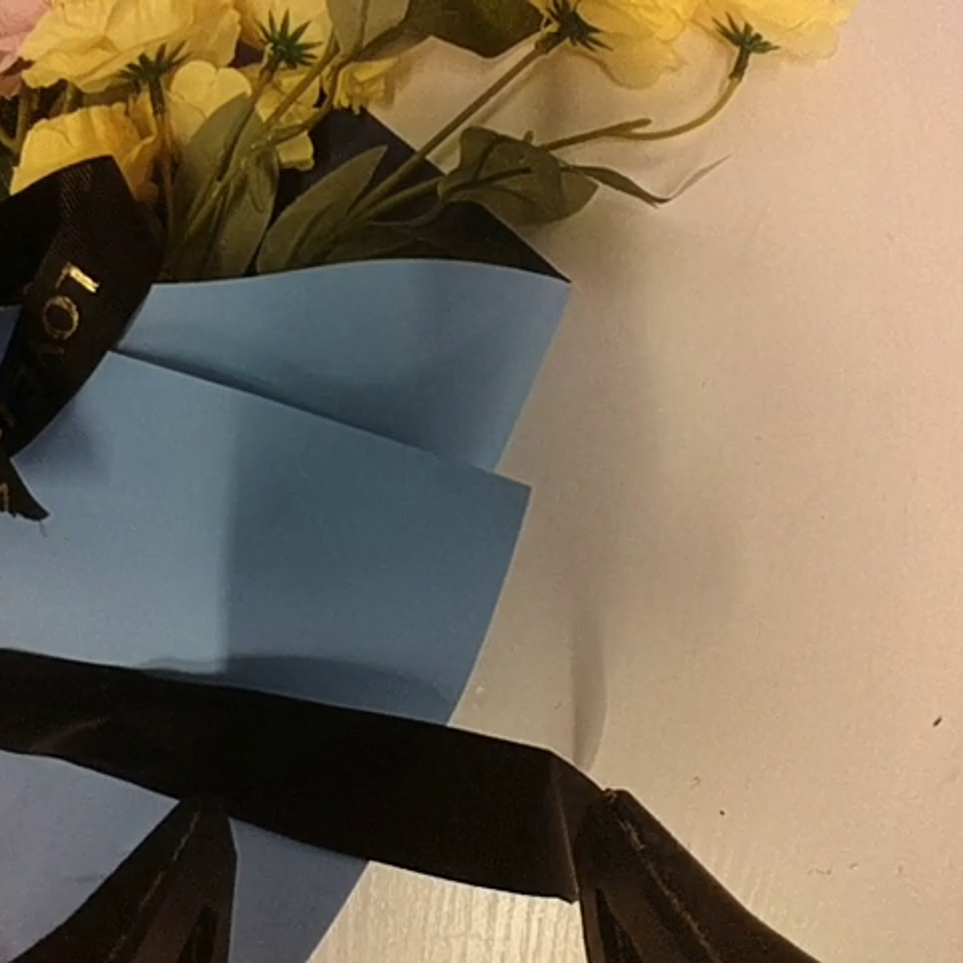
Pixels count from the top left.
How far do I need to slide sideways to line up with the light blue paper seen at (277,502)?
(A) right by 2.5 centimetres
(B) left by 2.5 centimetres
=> B
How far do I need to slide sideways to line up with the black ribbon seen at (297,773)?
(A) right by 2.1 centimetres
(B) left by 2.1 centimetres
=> B
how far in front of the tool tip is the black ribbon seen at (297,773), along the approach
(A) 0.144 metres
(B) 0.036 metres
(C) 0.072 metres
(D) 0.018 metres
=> D
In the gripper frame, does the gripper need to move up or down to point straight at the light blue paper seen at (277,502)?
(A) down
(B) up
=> B
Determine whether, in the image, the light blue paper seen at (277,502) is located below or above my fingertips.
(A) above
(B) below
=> A
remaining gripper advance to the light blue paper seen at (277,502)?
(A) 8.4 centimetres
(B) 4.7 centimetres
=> B
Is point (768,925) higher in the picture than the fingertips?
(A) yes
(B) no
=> B
